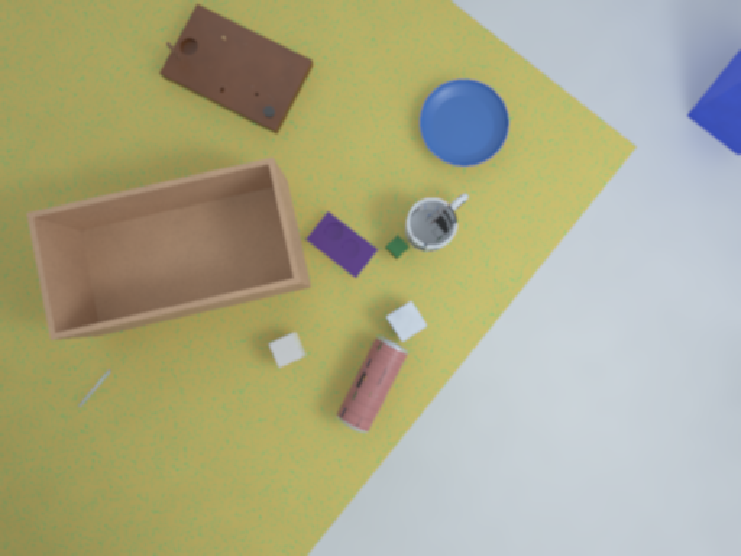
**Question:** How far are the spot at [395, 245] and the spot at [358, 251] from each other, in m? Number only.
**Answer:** 0.061

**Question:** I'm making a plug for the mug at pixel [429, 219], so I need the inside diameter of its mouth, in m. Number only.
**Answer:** 0.065

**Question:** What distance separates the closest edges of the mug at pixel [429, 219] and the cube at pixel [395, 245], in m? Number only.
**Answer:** 0.007

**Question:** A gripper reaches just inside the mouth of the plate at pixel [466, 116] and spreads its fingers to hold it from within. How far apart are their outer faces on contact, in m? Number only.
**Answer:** 0.133

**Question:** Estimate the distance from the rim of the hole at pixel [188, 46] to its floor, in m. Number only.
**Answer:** 0.012

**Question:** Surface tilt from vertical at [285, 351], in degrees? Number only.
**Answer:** 90

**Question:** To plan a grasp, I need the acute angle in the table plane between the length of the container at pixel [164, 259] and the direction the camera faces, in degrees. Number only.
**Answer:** 80

